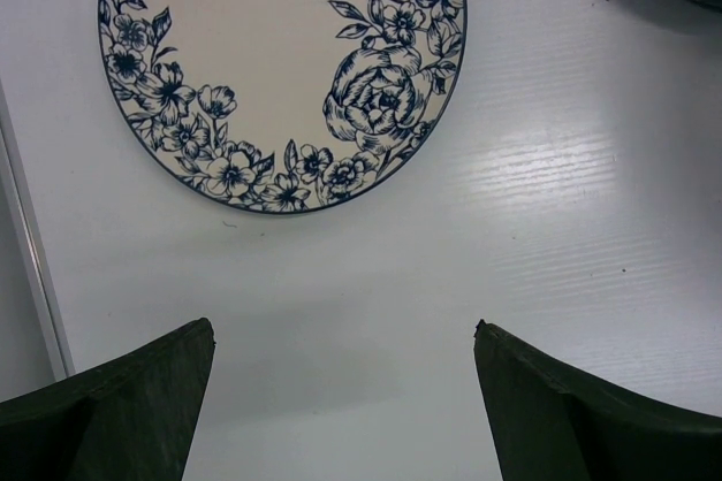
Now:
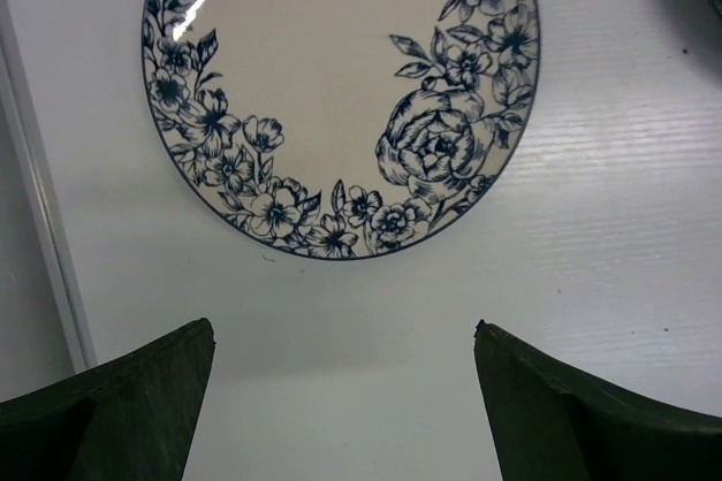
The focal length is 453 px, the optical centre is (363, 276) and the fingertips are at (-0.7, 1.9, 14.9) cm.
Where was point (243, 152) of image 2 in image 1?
[199, 120]
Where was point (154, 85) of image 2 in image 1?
[112, 58]
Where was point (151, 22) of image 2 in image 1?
[107, 1]
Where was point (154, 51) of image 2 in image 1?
[111, 27]
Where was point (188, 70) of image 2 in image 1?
[144, 46]
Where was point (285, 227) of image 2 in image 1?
[240, 187]
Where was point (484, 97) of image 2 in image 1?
[420, 51]
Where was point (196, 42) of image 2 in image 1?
[151, 19]
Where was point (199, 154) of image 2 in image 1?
[157, 122]
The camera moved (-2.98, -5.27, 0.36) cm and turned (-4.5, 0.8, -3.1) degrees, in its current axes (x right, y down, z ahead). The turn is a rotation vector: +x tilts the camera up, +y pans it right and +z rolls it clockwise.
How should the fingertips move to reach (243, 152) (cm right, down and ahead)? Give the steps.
Same point in image 1: (199, 120)
Lens distortion: small
Without the rotation = (199, 120) rotated by (4.5, -0.8, 3.1) degrees = (196, 69)
Disparity in y = 69 − 152 = -83 px
Pixels from centre = 69 − 276 = -207 px
Depth = (focal length × move down − pixels from centre × move ahead) ÷ disparity = (453 × (-5.27) − (-207) × 0.36) ÷ (-83) = (-2387.31 − (-74.52)) ÷ (-83) = -2312.79 ÷ (-83) = 27.9 cm
Right of the camera = (x − centre x) × depth ÷ focal length = (243 − 363) × 27.9 ÷ 453 = -7.4 cm
Down from the camera = (y − centre y) × depth ÷ focal length = (152 − 276) × 27.9 ÷ 453 = -7.6 cm
From the fingertips = (right, down, depth) − fingertips = (-7.4, -7.6, 27.9) − (-0.7, 1.9, 14.9) = (-6.7, -9.5, 13.0) cm
Would the fingertips close on that exact spot? no
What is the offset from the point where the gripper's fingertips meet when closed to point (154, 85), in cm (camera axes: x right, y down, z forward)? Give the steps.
Same point in image 1: (112, 58)
Lens distortion: small
Without the rotation = (112, 58) rotated by (4.5, -0.8, 3.1) degrees = (106, -4)
Disparity in y = -4 − 85 = -89 px
Pixels from centre = -4 − 276 = -280 px
Depth = (focal length × move down − pixels from centre × move ahead) ÷ disparity = (453 × (-5.27) − (-280) × 0.36) ÷ (-89) = (-2387.31 − (-100.8)) ÷ (-89) = -2286.51 ÷ (-89) = 25.7 cm
Right of the camera ≈ -12.0 cm
Down from the camera ≈ -11.0 cm
From the fingertips = (right, down, depth) − fingertips = (-12.0, -11.0, 25.7) − (-0.7, 1.9, 14.9) = (-11.3, -12.9, 10.8) cm
Would the fingertips close on that exact spot? no
